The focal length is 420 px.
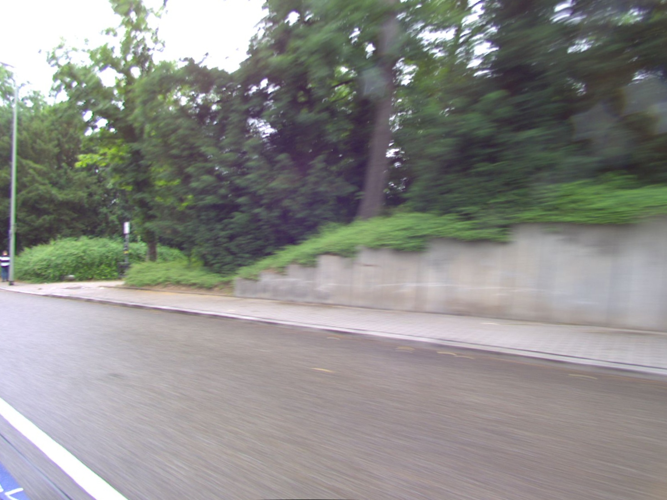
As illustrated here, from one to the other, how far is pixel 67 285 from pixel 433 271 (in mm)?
17373

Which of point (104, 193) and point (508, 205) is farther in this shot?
point (104, 193)

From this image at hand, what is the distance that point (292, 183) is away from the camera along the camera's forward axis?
11.2 m

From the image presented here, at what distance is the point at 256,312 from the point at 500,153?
574 cm

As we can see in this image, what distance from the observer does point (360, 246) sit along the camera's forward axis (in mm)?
9241

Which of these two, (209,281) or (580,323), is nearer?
(580,323)

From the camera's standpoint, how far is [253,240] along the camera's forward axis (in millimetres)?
12083

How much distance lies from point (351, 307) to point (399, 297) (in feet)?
4.06

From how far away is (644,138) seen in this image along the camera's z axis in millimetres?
7182

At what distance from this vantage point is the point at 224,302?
35.6 ft

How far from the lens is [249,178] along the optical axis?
468 inches

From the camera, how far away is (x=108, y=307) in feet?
37.0

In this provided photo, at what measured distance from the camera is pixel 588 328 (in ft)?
21.6

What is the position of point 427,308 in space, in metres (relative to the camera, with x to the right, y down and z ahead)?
(1.85, 1.13, 8.37)

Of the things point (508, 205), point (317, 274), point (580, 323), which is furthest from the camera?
point (317, 274)

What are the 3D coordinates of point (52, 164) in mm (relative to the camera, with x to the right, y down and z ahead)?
(-18024, -5315, 25645)

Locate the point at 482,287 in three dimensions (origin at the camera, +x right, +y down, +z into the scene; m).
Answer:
(2.70, 0.66, 7.75)

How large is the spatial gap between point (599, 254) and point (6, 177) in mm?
27841

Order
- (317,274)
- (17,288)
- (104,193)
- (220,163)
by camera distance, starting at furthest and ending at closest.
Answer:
1. (104,193)
2. (17,288)
3. (220,163)
4. (317,274)

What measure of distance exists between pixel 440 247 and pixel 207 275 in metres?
8.28

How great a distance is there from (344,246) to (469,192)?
3009mm

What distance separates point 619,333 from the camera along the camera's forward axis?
6294 mm

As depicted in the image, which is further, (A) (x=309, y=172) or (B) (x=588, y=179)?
(A) (x=309, y=172)
